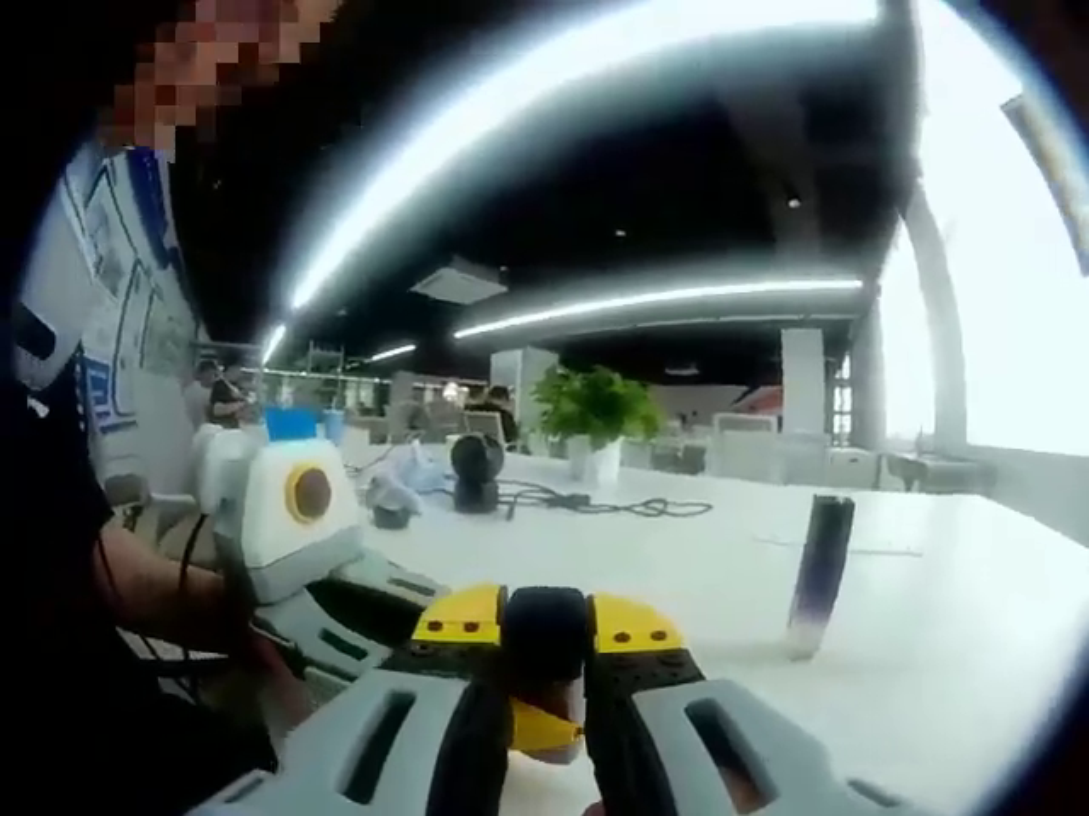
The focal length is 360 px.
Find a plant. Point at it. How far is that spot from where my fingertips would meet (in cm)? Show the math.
Where the fingertips would meet: pixel (591, 566), depth ≈ 12.8 cm
Plant: pixel (603, 407), depth ≈ 89.2 cm
Ahead = object depth − fingertip depth = 89.2 − 12.8 = 76.4 cm
Right of the fingertips ≈ 9.2 cm
Down from the fingertips ≈ -8.6 cm
Distance = √(ahead² + right² + down²) = √(76.4² + 9.2² + (-8.6)²) = 77.4 cm
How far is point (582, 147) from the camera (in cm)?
189.9
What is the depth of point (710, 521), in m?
0.595
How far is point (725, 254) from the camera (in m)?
3.007
